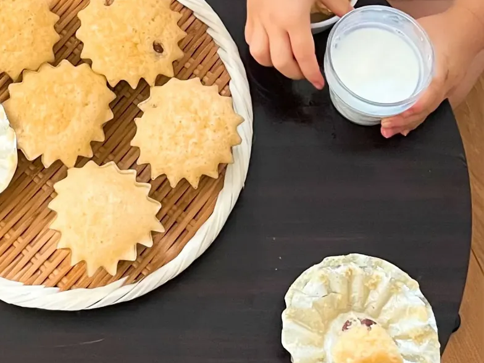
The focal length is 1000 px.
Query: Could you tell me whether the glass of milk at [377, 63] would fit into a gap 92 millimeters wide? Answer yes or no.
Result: yes
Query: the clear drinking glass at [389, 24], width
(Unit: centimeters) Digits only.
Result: 7.3
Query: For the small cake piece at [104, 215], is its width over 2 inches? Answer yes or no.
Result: yes
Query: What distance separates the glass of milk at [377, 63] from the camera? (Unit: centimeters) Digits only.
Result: 66.4
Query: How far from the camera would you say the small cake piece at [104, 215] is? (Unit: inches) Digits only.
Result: 25.4
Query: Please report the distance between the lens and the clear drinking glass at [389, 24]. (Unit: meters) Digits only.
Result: 0.675
